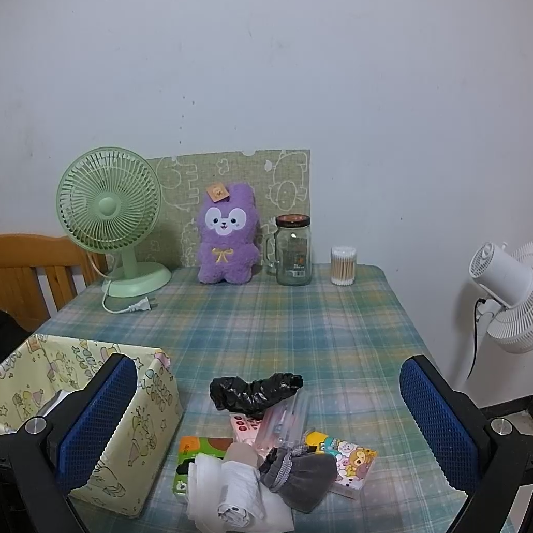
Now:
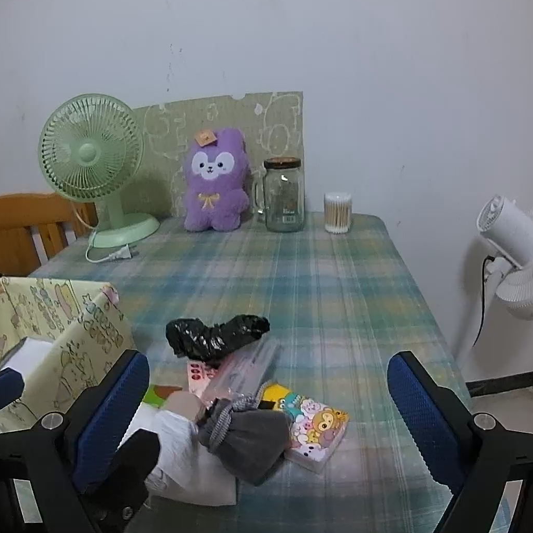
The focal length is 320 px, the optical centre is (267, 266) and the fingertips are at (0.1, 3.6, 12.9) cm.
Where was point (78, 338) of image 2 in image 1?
[143, 403]
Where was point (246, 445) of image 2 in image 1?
[304, 483]
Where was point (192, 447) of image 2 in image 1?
[258, 489]
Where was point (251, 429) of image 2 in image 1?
[307, 470]
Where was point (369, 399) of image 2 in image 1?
[389, 437]
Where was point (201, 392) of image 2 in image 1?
[251, 441]
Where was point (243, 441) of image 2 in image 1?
[302, 480]
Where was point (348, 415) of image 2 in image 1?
[375, 452]
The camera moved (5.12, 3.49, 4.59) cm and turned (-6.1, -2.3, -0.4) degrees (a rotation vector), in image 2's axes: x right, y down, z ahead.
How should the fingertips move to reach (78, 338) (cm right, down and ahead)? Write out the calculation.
Same point in image 1: (143, 403)
Lens distortion: too large to triangulate
Estimated depth ≈ 21.9 cm
Right of the camera ≈ -15.2 cm
Down from the camera ≈ 5.7 cm
Offset = (right, down, depth) - fingertips = (-15.2, 5.7, 21.9) - (0.1, 3.6, 12.9) = (-15.3, 2.1, 9.0) cm
Would closing now pinch that exact spot? no
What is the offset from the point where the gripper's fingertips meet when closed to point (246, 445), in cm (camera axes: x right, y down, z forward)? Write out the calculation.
Same point in image 1: (304, 483)
Lens distortion: too large to triangulate
Estimated depth ≈ 18.2 cm
Right of the camera ≈ -1.4 cm
Down from the camera ≈ 11.5 cm
Offset = (right, down, depth) - fingertips = (-1.4, 11.5, 18.2) - (0.1, 3.6, 12.9) = (-1.5, 7.9, 5.3) cm
Would closing now pinch that exact spot? no
